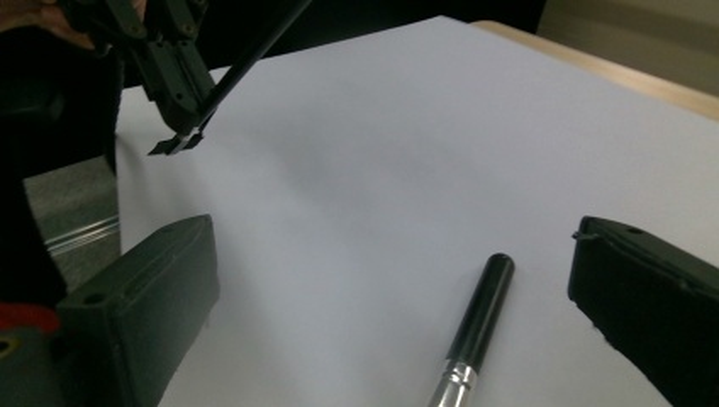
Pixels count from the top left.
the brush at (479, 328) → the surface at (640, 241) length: 13cm
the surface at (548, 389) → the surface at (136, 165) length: 35cm
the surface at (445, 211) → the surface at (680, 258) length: 20cm
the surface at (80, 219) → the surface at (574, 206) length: 147cm
